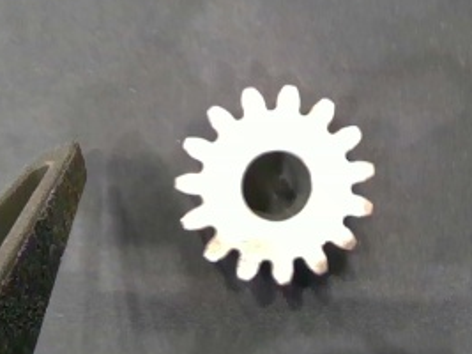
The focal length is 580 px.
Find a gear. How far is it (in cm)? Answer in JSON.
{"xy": [276, 181], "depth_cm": 14.4}
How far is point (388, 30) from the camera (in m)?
0.145
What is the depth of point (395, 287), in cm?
14.9
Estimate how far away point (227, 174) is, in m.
0.123
